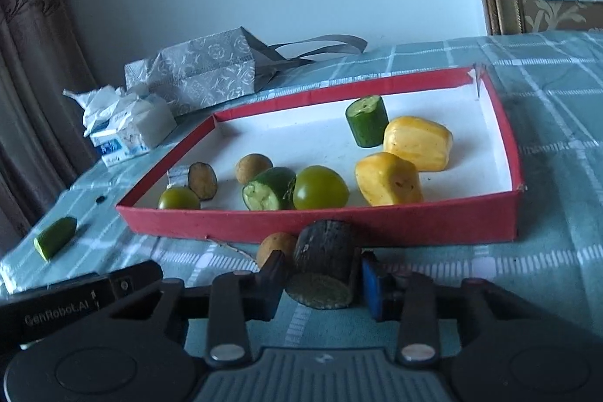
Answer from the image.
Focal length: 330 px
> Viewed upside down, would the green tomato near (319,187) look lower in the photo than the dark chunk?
yes
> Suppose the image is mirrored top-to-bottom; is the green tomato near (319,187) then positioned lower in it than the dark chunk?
yes
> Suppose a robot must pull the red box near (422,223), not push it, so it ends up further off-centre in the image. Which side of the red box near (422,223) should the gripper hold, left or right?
right
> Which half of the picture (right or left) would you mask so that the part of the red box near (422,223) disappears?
right
